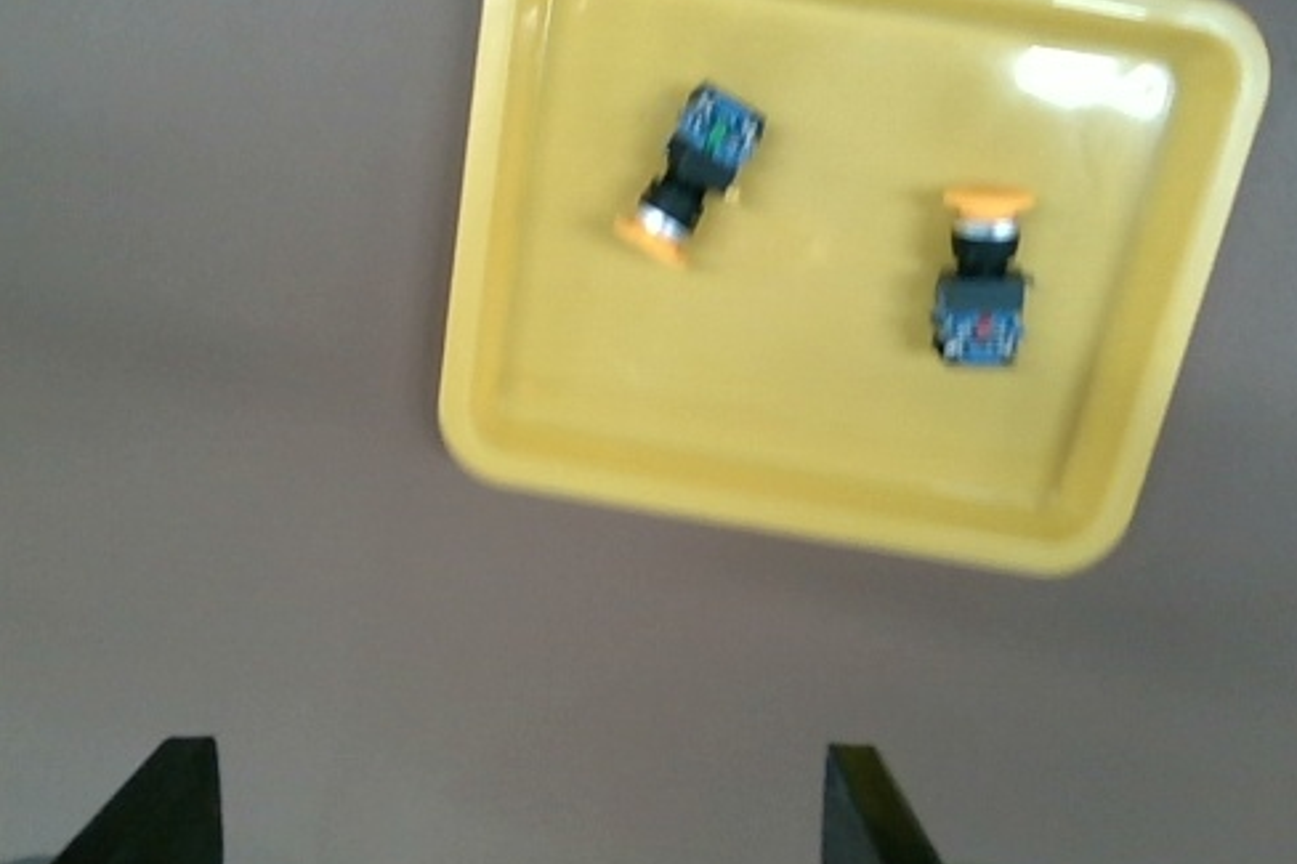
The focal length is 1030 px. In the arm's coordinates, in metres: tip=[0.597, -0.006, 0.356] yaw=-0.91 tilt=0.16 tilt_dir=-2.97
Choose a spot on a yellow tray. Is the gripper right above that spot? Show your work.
Yellow tray: at (761, 386)
Where the gripper would land: (624, 328)
Gap right in the picture ≈ 0.067 m
Gap up in the picture ≈ -0.029 m
Picture right, in the arm's axes = (cos(yaw), sin(yaw)) = (cos(-0.91), sin(-0.91)) = (0.614, -0.790)
Picture up, in the arm's axes = (-sin(yaw), cos(yaw)) = (0.790, 0.614)
Move = gap right × picture right + gap up × picture up = 0.067 × (0.614, -0.790) + (-0.029) × (0.790, 0.614) = (0.018, -0.071) m
New position = tip + move = (0.597, -0.006) + (0.018, -0.071) = (0.615, -0.077) m
Distance to move = √(0.018² + (-0.071)²) = 0.073 m
Lined up (within 0.02 m)? 0.073 ≥ 0.02, so no
